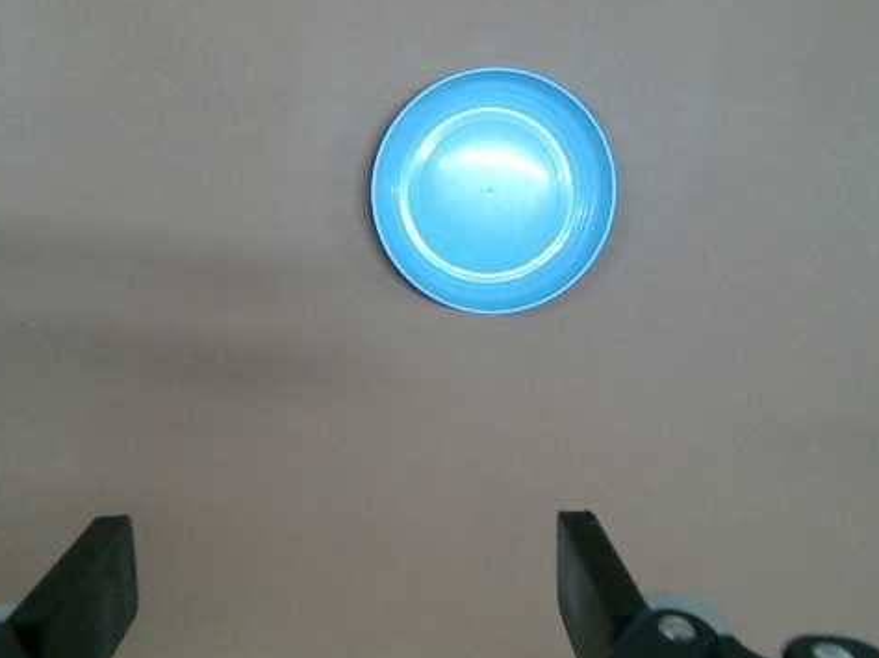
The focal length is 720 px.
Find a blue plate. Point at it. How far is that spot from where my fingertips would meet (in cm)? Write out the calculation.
Where the fingertips would meet: at (347, 523), depth ≈ 16.4 cm
Blue plate: at (492, 184), depth ≈ 59.2 cm
Forward = object depth - fingertip depth = 59.2 - 16.4 = 42.8 cm
Right of the fingertips ≈ 9.1 cm
Down from the fingertips ≈ -12.4 cm
Distance = √(forward² + right² + down²) = √(42.8² + 9.1² + (-12.4)²) = 45.5 cm
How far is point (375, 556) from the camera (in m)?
0.630
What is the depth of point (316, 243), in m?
0.598
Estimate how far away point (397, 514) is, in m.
0.626
